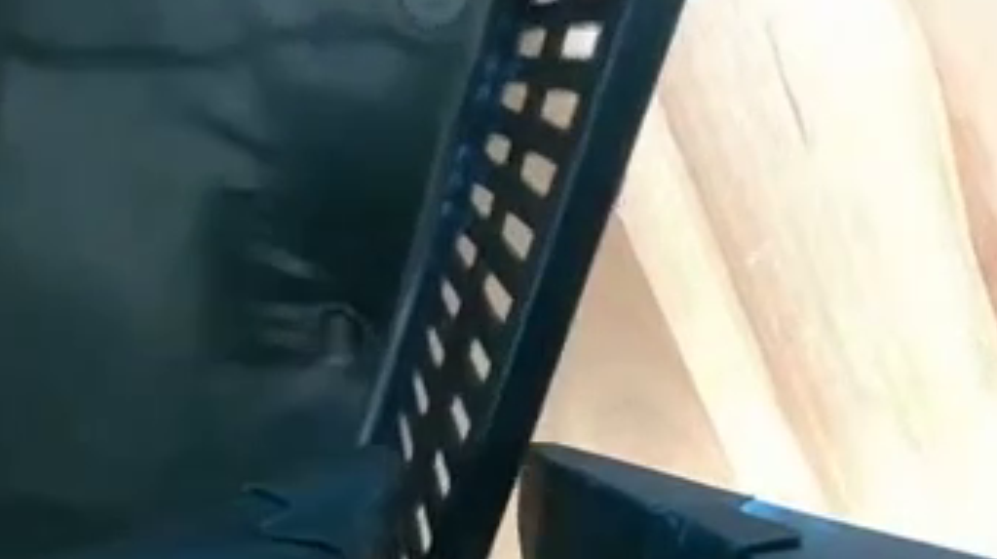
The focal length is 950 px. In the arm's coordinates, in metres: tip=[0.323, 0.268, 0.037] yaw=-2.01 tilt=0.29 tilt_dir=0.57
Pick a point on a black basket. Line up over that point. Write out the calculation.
Black basket: at (62, 212)
Where the gripper would land: (461, 484)
Offset right in the picture ≈ -0.078 m
Offset up in the picture ≈ 0.027 m
Picture right, in the arm's axes = (cos(yaw), sin(yaw)) = (cos(-2.01), sin(-2.01)) = (-0.425, -0.905)
Picture up, in the arm's axes = (-sin(yaw), cos(yaw)) = (0.905, -0.425)
Move = offset right × picture right + offset up × picture up = -0.078 × (-0.425, -0.905) + 0.027 × (0.905, -0.425) = (0.058, 0.059) m
Target = tip + move = (0.323, 0.268) + (0.058, 0.059) = (0.381, 0.327) m
Distance to move = √(0.058² + 0.059²) = 0.083 m
Lined up to begin with (within 0.02 m)? 0.083 ≥ 0.02, so no
